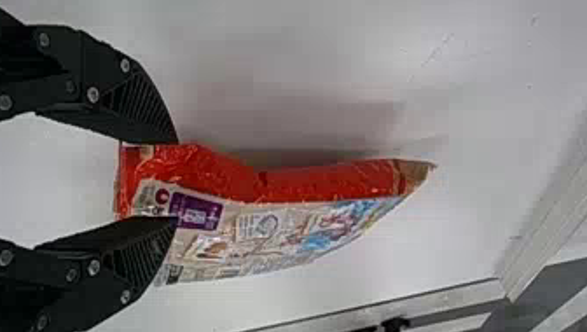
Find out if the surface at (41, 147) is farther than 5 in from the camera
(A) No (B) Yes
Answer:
(B) Yes
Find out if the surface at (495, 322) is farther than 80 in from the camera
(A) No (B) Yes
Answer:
(B) Yes
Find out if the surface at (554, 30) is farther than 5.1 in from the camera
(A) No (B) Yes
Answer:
(B) Yes
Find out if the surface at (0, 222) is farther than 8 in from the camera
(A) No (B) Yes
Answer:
(B) Yes
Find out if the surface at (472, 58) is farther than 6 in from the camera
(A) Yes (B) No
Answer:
(A) Yes
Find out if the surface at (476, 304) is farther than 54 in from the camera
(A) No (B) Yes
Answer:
(B) Yes
